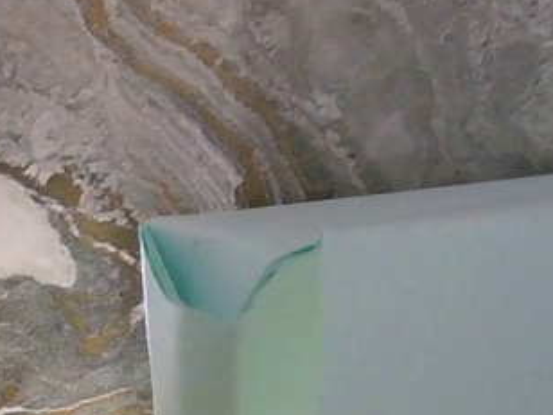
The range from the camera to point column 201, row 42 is 11.1 centimeters.
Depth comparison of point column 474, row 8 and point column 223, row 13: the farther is point column 474, row 8.
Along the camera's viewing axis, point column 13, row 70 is 9.9 centimeters out.
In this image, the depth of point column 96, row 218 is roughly 10.7 centimeters.
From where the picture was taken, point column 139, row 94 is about 10.8 centimeters away.
